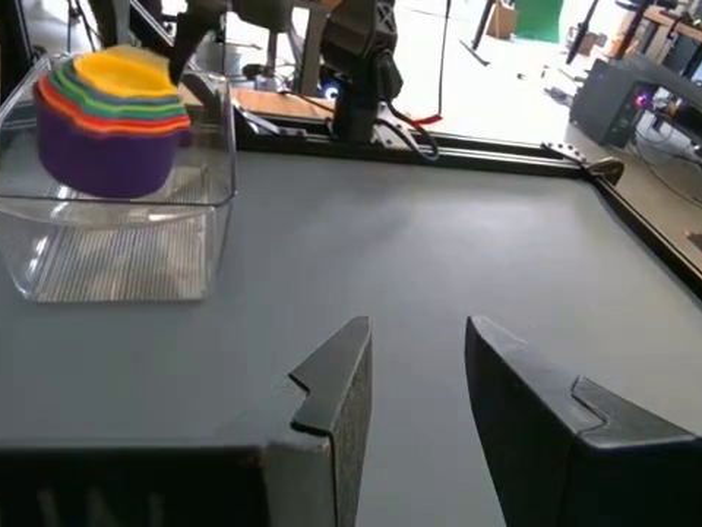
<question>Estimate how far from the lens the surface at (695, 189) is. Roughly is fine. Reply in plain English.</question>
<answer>The depth at the surface at (695, 189) is 3040 mm.</answer>
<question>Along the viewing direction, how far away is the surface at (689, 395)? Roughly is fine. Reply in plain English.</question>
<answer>From the viewpoint of this photo, the surface at (689, 395) is 391 mm away.</answer>
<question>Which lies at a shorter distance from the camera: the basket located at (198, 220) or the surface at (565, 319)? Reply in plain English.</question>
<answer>Between the basket located at (198, 220) and the surface at (565, 319), the one that comes first in depth is the basket located at (198, 220).</answer>
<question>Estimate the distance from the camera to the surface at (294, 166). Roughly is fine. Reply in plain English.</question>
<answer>In camera coordinates, the surface at (294, 166) has a depth of 572 mm.</answer>
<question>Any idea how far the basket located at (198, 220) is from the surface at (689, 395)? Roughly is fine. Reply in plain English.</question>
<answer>The surface at (689, 395) lies at a distance from the basket located at (198, 220) of about 426 mm.</answer>
